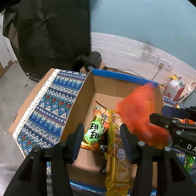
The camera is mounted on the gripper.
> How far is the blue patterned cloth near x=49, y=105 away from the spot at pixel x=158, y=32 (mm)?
Somewhere around 893 millimeters.
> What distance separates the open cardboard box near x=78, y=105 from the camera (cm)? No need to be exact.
It's 23 centimeters away.
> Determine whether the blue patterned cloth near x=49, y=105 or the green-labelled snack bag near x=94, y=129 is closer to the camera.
The green-labelled snack bag is closest.
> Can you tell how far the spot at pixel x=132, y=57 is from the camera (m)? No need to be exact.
It's about 0.78 meters away.
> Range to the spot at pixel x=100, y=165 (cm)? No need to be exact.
Roughly 21 centimeters from the viewpoint.
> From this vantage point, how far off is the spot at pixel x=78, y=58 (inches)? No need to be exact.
That's 29 inches.
